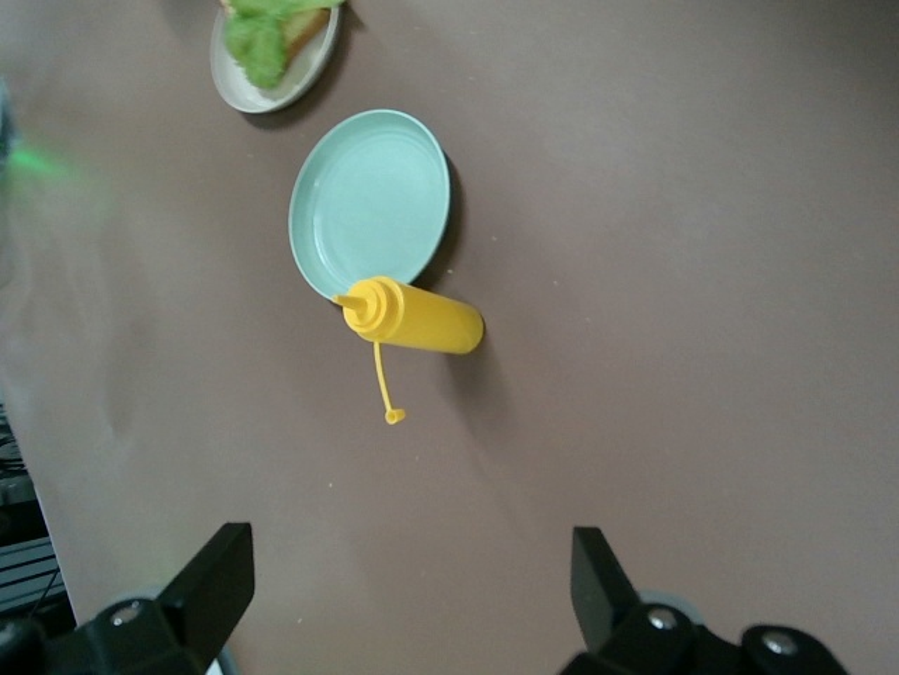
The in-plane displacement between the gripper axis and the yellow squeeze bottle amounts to 2.9 cm to the left and 5.4 cm up.
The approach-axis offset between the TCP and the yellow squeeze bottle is 20.9 cm.
